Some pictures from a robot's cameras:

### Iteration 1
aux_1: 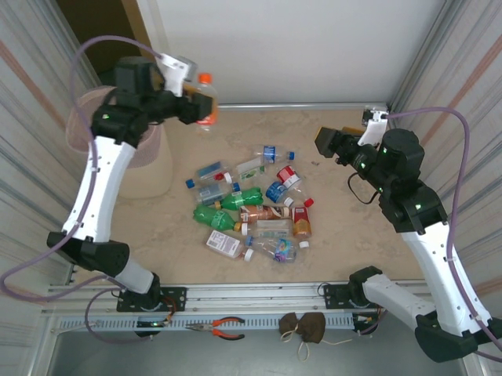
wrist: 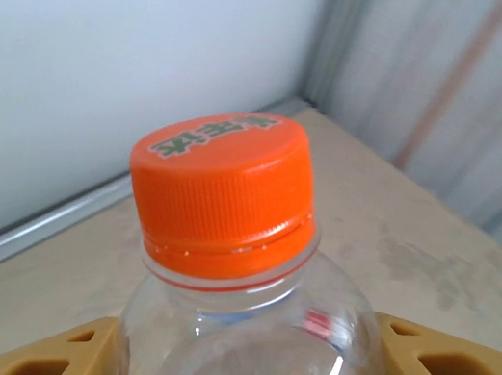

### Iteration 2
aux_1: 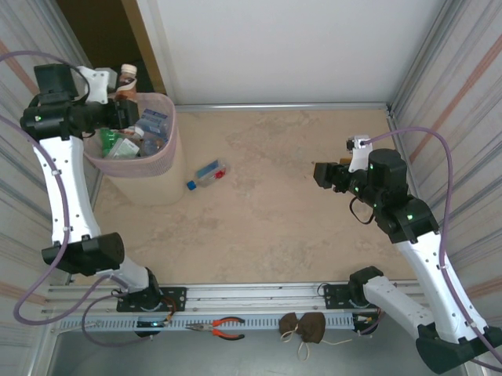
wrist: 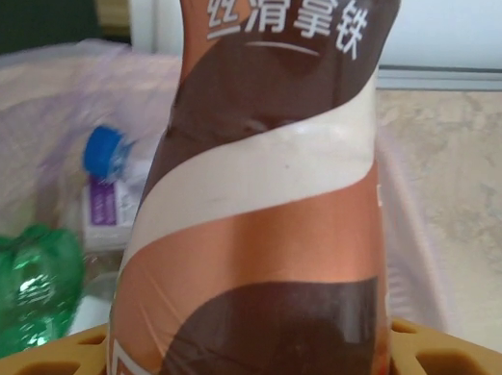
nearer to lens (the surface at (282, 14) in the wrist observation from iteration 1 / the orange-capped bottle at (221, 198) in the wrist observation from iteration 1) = The orange-capped bottle at (221, 198) in the wrist observation from iteration 1
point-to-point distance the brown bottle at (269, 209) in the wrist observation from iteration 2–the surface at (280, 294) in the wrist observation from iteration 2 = 12 mm
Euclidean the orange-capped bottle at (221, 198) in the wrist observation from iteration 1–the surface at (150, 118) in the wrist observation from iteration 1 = 667 mm
